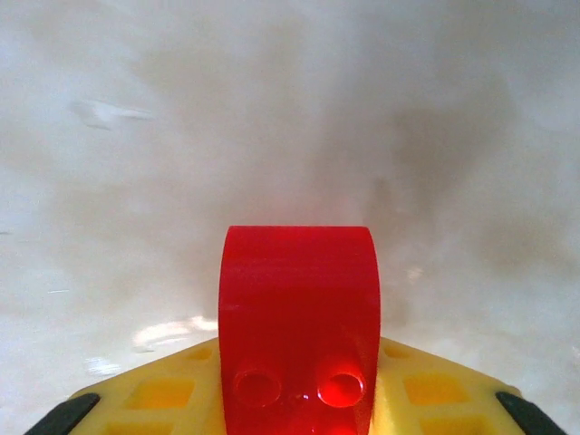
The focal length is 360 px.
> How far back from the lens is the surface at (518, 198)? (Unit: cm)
9.5
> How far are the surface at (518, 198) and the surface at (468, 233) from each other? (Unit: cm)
1.6
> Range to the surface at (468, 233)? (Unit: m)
0.098
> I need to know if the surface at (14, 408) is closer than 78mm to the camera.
no
